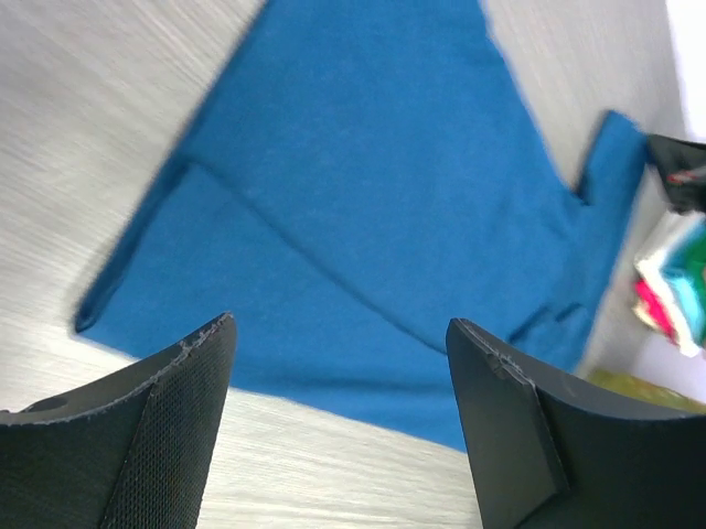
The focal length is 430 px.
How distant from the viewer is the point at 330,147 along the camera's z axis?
284mm

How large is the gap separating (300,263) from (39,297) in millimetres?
146

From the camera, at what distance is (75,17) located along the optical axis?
188mm

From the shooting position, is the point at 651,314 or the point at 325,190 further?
the point at 651,314

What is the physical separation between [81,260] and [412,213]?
22.8 centimetres

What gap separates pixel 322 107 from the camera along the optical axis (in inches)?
10.70

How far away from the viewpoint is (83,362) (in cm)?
23.1

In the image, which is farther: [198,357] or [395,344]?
[395,344]

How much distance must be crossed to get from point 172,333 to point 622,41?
0.531 m

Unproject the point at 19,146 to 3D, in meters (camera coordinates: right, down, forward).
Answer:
(-0.148, -0.054, 0.189)

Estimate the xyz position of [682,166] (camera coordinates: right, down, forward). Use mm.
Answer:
(387, -118, 505)

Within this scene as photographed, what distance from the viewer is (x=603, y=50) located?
44.6 cm

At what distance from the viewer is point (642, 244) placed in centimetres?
67.1

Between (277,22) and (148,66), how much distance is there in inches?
2.99

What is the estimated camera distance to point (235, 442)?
12.16 inches

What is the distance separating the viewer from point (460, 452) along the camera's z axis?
51.3cm

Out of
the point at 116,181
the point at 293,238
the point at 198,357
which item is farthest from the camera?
the point at 293,238

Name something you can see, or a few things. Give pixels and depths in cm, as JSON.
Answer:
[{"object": "shirt", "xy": [243, 149], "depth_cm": 25.0}]
